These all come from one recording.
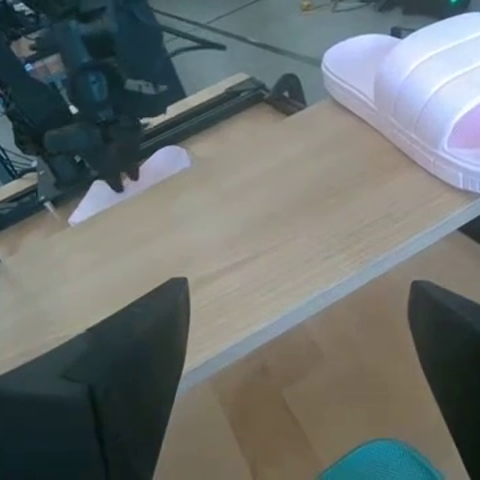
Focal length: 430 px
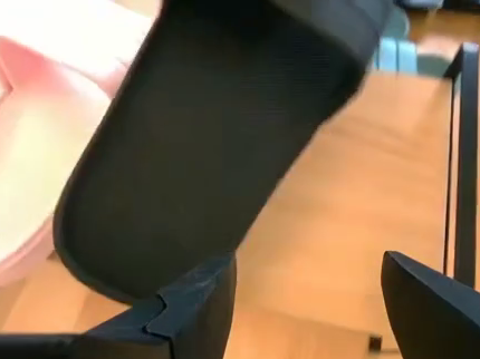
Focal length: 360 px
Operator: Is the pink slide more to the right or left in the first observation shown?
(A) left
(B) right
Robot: (B)
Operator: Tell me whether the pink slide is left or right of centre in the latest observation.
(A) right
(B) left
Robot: (B)
